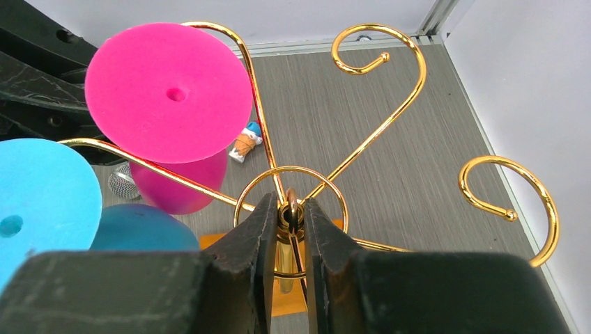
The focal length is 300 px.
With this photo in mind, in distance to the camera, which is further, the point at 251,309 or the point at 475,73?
the point at 475,73

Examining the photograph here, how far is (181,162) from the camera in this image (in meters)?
0.138

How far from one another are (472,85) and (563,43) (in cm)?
17.5

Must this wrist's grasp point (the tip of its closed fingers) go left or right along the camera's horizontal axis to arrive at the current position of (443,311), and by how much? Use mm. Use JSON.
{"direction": "right", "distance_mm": 18}

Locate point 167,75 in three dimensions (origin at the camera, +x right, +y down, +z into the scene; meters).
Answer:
(-0.064, -0.045, 0.147)

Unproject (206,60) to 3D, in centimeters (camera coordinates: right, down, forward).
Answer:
(-4.7, -5.6, 15.5)

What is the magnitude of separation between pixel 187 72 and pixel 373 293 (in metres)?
0.148

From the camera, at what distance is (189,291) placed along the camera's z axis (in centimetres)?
3.3

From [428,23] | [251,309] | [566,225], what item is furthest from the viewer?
[428,23]

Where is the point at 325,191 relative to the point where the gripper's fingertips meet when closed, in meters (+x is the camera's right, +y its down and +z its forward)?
(0.049, 0.022, 0.347)

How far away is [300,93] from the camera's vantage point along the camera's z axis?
0.562 metres

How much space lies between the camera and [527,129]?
501mm

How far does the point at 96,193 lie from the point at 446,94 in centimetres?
62.4

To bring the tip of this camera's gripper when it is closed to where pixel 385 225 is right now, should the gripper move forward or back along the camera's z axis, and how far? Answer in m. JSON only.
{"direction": "forward", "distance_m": 0.336}

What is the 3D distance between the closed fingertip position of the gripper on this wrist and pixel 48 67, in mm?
148

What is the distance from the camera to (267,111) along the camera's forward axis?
541 millimetres

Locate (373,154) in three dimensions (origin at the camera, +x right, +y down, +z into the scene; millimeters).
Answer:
(133, -24, 530)

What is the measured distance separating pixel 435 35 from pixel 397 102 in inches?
9.01

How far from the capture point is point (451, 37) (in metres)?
0.642

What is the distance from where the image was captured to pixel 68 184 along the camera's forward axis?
12.7cm

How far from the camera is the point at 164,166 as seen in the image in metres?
0.152

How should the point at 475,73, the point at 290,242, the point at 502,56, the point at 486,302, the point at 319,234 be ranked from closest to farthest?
the point at 486,302, the point at 319,234, the point at 290,242, the point at 502,56, the point at 475,73

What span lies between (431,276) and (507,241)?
583mm

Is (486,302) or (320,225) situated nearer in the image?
(486,302)

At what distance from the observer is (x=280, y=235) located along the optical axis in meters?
0.136

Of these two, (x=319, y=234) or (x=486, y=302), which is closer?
(x=486, y=302)

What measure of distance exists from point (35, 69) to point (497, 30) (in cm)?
65.1
